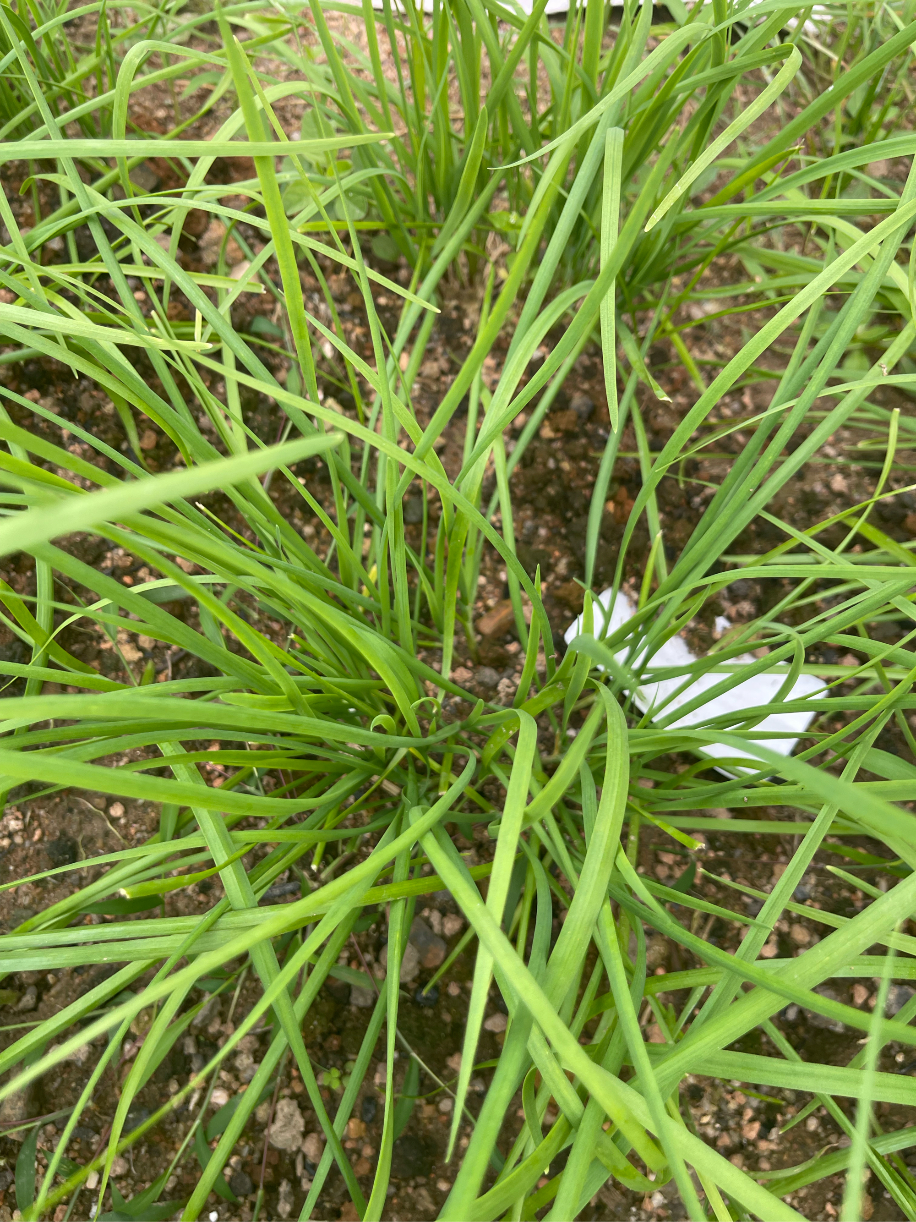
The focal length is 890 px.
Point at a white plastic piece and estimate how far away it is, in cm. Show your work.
Position in the image: (704, 683)
Edge pixels: (577, 620), (804, 732)
Apparent span = sqrt((804 - 577)^2 + (732 - 620)^2) = 253 px
Real span: about 9.0 cm
Distance = focal length * real span / apparent span = 890 * 9.0 / 253 = 31.7 cm
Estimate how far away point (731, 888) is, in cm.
29.2
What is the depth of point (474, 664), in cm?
31.8
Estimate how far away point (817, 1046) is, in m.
0.275
